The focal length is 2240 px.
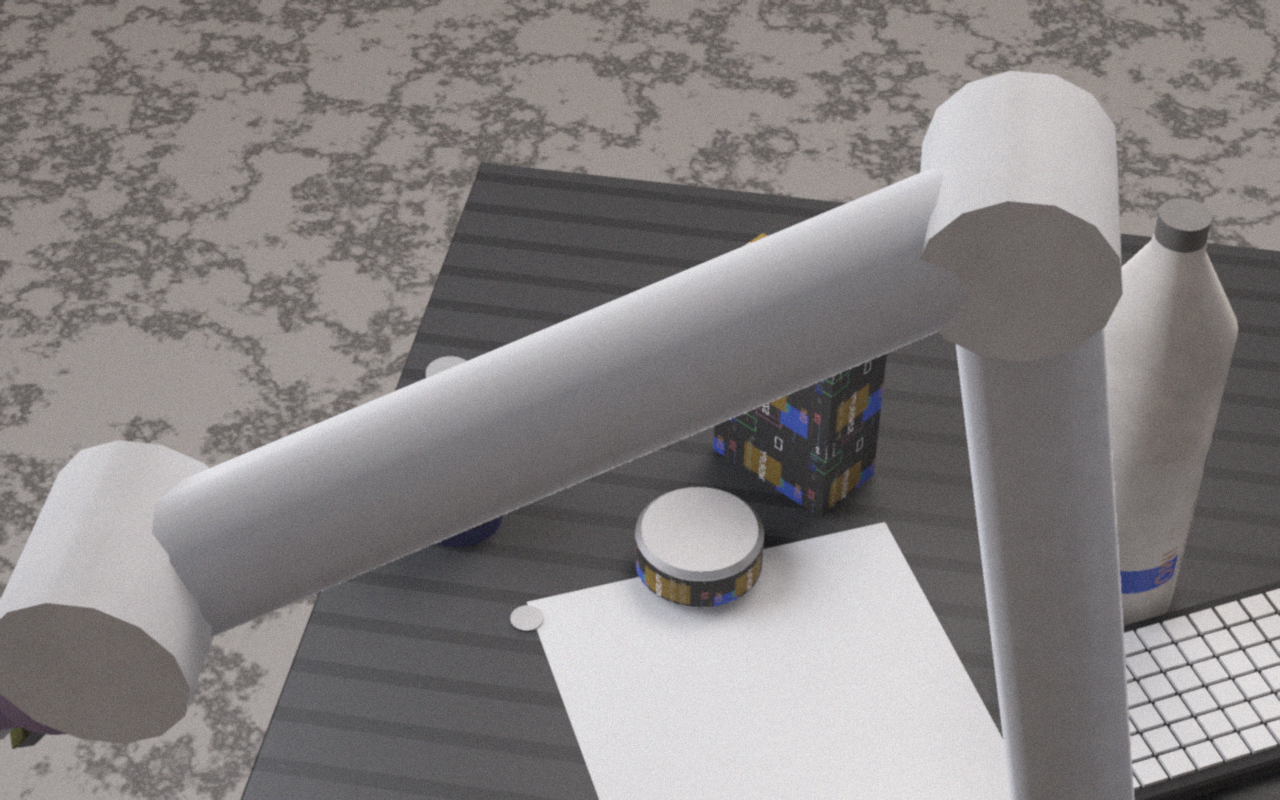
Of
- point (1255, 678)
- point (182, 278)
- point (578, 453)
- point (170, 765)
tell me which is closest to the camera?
point (578, 453)

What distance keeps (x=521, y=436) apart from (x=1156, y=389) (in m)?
0.726

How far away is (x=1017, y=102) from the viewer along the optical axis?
2.276ft

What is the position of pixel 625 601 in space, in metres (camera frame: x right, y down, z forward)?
(-0.010, 0.132, 1.476)

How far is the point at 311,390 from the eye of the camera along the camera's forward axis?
296.1 centimetres

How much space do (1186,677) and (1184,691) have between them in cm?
1.0

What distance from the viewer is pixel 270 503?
0.664 metres

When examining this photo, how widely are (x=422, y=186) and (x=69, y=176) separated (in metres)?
0.521

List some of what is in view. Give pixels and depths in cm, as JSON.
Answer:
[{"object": "coin", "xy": [527, 618], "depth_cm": 146.1}, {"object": "can", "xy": [699, 547], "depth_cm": 146.4}]

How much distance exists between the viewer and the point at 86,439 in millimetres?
2890

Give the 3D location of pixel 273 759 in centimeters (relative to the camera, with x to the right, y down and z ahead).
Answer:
(-22.5, 22.1, 137.8)

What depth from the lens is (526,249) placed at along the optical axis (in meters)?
1.746

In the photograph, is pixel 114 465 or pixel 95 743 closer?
pixel 114 465

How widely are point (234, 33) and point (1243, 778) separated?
257.0cm

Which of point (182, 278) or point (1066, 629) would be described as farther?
point (182, 278)

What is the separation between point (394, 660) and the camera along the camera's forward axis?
4.715 ft

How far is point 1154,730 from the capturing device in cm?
137.8

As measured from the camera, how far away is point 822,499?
1.521 meters
